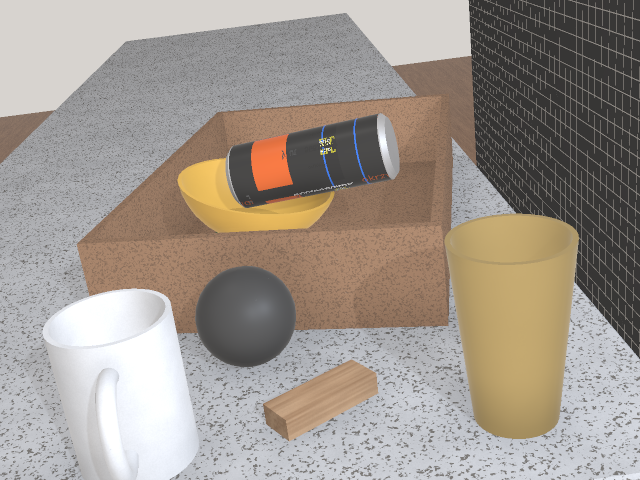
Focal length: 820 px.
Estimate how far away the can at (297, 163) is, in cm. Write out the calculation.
True size ≈ 13.7 cm
Edge pixels: (227, 178), (396, 144)
Size in the image = √((396 − 227)² + (178 − 144)²) = 172 px
Depth = focal length × true size ÷ size in the image = 820 × 13.7 ÷ 172 = 65.3 cm
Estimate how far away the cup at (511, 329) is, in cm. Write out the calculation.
True size ≈ 12.2 cm
Edge pixels: (511, 214), (511, 438)
Size in the image = 438 − 214 = 224 px
Depth = focal length × true size ÷ size in the image = 820 × 12.2 ÷ 224 = 44.7 cm
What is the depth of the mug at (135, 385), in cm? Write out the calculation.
True size ≈ 6.5 cm
Edge pixels: (61, 401), (185, 375)
Size in the image = √((185 − 61)² + (401 − 375)²) = 127 px
Depth = focal length × true size ÷ size in the image = 820 × 6.5 ÷ 127 = 42.0 cm
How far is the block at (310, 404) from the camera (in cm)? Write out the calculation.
True size ≈ 7.1 cm
Edge pixels: (269, 425), (374, 373)
Size in the image = √((374 − 269)² + (425 − 373)²) = 117 px
Depth = focal length × true size ÷ size in the image = 820 × 7.1 ÷ 117 = 49.8 cm
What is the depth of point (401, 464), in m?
0.438
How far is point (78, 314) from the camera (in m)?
0.464
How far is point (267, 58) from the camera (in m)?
1.687
